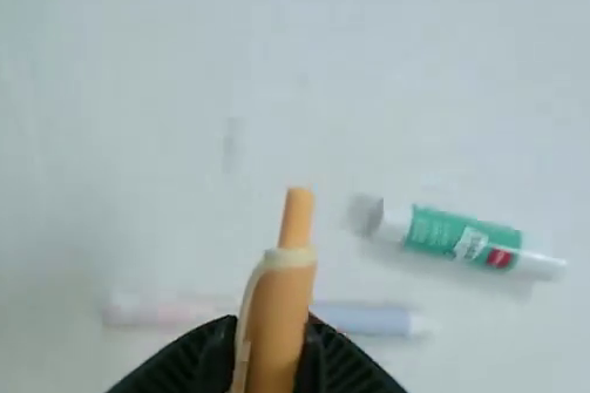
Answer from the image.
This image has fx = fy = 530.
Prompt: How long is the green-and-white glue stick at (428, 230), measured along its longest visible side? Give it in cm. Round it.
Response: 11 cm.

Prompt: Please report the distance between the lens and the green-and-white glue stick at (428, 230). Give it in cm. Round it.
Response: 24 cm.

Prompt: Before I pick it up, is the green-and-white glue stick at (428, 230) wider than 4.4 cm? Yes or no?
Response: No.

